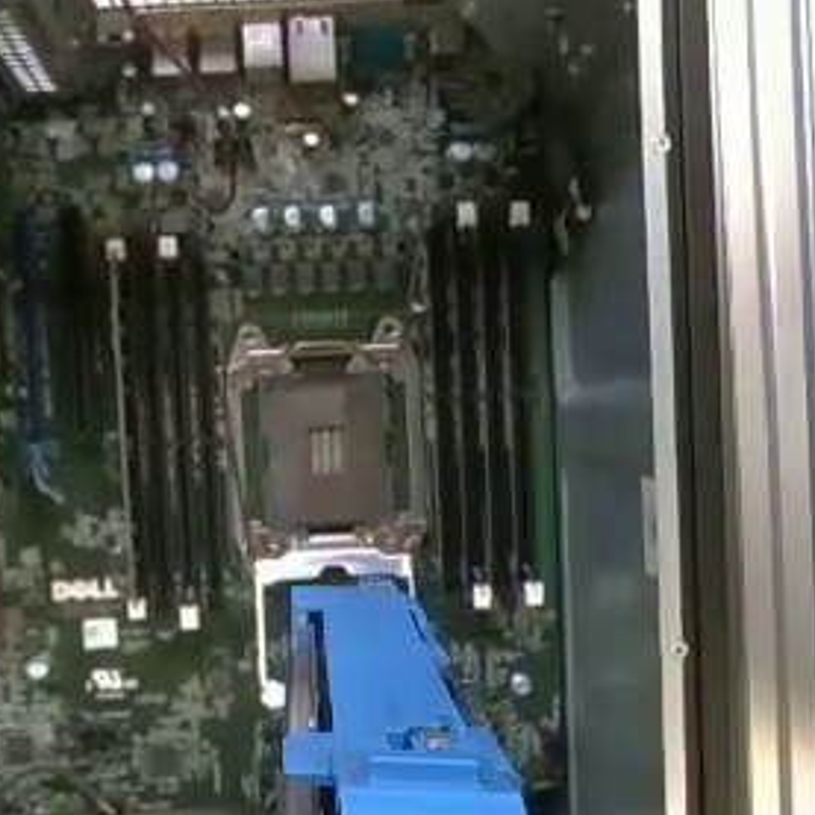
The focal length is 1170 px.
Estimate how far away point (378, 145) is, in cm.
46.5
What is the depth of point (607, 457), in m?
0.409
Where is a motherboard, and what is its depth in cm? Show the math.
Location: (119, 366)
Endpoints: (117, 79), (186, 805)
Size in pixels = √((186 - 117)² + (805 - 79)²) = 729 px
Physical size ≈ 29.6 cm
Depth = focal length × physical size / size in pixels = 1170 × 29.6 / 729 = 47.5 cm
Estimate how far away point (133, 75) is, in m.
0.455
